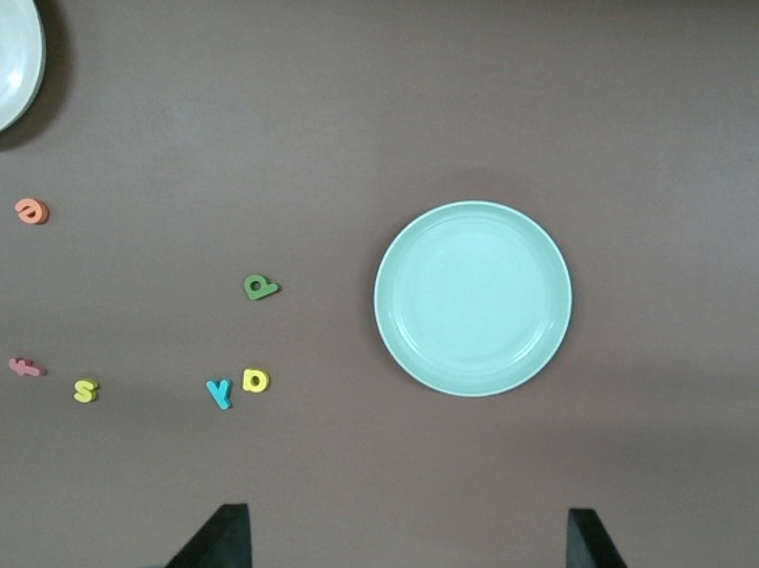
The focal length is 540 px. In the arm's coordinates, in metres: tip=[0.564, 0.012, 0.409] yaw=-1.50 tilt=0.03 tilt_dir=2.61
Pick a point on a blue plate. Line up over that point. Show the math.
Blue plate: pixel (471, 286)
Where the gripper would land: (440, 327)
Gap right in the picture: about 0.032 m
Gap up in the picture: about 0.043 m
Picture right, in the arm's axes = (cos(yaw), sin(yaw)) = (cos(-1.50), sin(-1.50)) = (0.071, -0.997)
Picture up, in the arm's axes = (-sin(yaw), cos(yaw)) = (0.997, 0.071)
Move = gap right * picture right + gap up * picture up = 0.032 * (0.071, -0.997) + 0.043 * (0.997, 0.071) = (0.045, -0.029) m
Goal = tip + move = (0.564, 0.012) + (0.045, -0.029) = (0.609, -0.017) m
Length of the move = sqrt(0.045^2 + (-0.029)^2) = 0.054 m
Lined up to begin with (within 0.02 m)? 0.054 >= 0.02, so no
